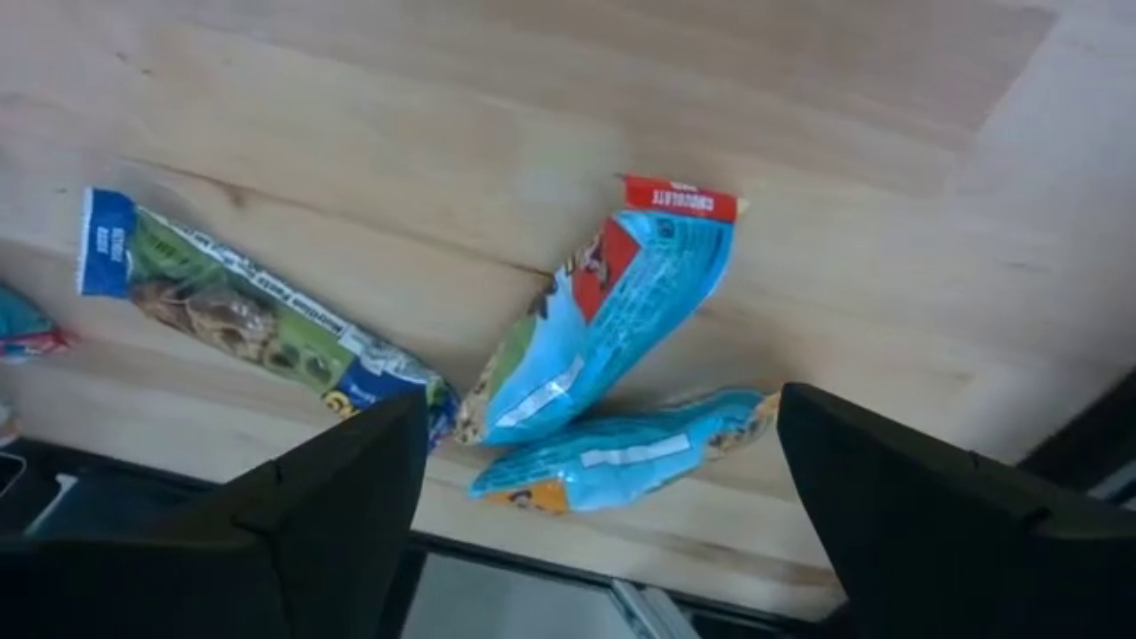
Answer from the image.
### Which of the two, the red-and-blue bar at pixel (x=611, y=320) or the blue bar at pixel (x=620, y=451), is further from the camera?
The blue bar.

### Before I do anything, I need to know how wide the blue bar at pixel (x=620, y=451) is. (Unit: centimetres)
2.9 centimetres.

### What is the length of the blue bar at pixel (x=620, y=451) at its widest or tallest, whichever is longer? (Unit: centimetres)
10.7 centimetres.

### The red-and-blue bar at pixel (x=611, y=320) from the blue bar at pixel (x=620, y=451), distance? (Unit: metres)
0.058 metres.

